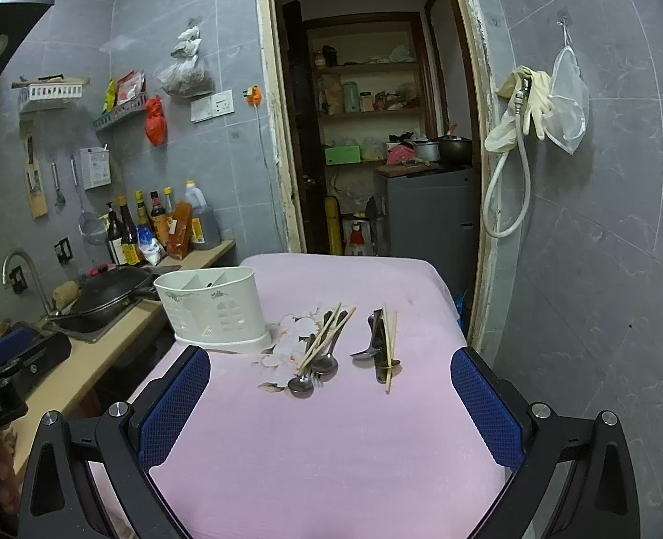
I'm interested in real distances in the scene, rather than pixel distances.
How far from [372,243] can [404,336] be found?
1.60 meters

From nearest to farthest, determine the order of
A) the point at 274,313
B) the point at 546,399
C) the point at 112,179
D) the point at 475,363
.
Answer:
the point at 475,363, the point at 274,313, the point at 546,399, the point at 112,179

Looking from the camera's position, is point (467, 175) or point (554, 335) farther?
point (467, 175)

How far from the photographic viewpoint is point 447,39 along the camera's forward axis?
1.21 metres

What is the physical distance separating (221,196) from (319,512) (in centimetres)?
100.4

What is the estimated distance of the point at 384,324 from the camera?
46.5cm

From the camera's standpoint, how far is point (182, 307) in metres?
0.41

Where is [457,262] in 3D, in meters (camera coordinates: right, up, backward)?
(0.651, 0.033, -1.381)

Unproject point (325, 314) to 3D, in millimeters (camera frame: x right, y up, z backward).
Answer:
(-11, -82, -521)

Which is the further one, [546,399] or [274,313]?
[546,399]

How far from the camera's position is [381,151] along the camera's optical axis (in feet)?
6.54

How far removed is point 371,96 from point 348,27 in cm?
62.8

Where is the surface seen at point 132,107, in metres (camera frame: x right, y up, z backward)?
(-0.737, 0.601, -0.748)

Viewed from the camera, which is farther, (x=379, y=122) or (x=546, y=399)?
(x=379, y=122)

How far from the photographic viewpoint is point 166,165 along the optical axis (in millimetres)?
938

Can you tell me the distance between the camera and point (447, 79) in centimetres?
146.6

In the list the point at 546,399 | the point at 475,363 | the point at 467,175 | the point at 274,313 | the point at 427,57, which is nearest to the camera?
the point at 475,363

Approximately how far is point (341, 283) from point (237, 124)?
0.68 metres

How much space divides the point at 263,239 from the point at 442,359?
2.679ft

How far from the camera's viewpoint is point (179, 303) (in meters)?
0.41

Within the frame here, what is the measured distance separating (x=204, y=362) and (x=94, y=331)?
685mm

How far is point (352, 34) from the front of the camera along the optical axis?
66.87 inches

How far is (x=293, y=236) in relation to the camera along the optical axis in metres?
1.03
